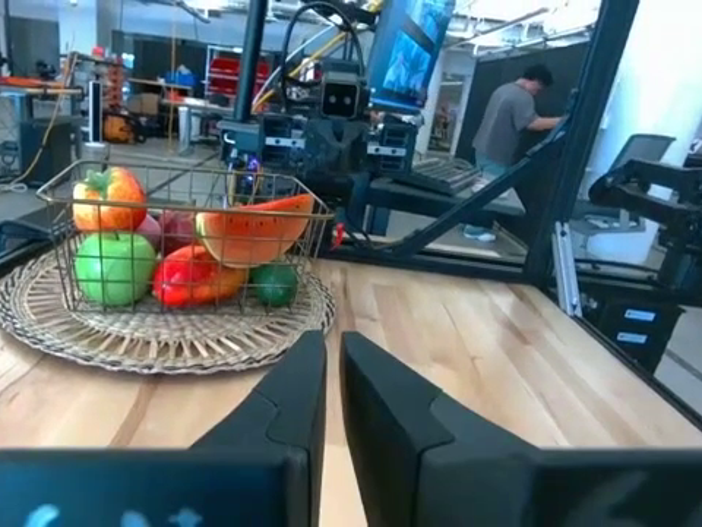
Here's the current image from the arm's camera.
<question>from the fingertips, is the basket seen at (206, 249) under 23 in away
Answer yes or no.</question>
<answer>Yes</answer>
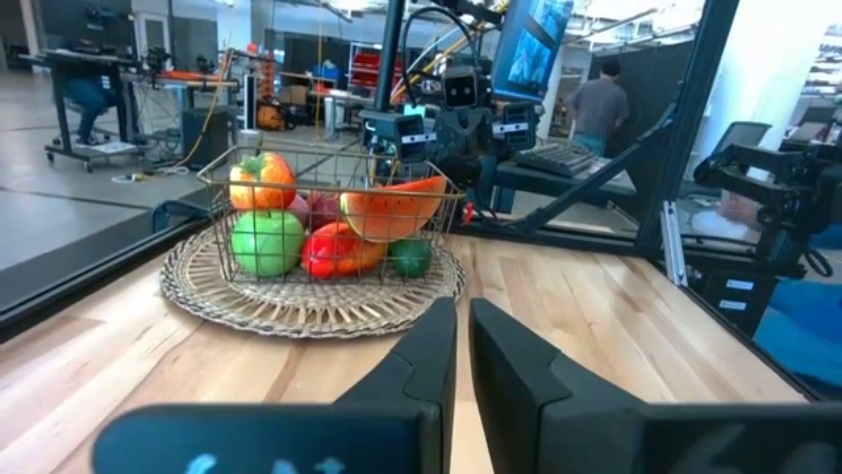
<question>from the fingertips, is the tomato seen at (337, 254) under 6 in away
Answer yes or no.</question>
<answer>No</answer>
